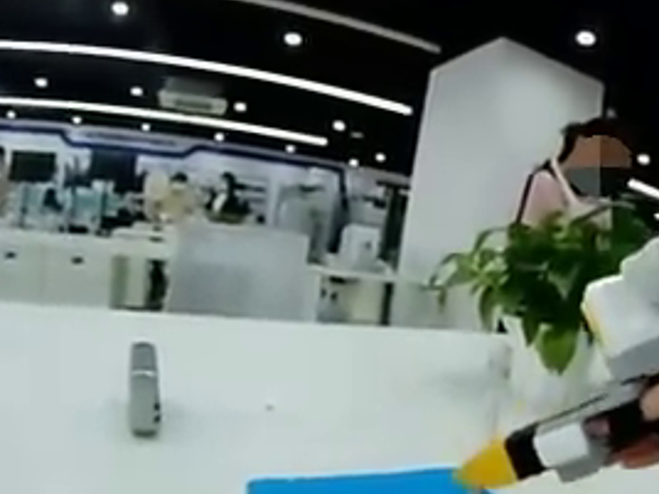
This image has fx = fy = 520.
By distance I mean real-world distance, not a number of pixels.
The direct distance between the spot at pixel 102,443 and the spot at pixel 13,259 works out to 2.4 metres.
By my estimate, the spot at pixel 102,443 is 0.4 metres from the camera.
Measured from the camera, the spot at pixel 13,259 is 2.3 metres away.
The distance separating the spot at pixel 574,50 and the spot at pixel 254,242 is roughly 2.8 metres.
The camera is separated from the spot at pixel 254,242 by 1.8 metres.
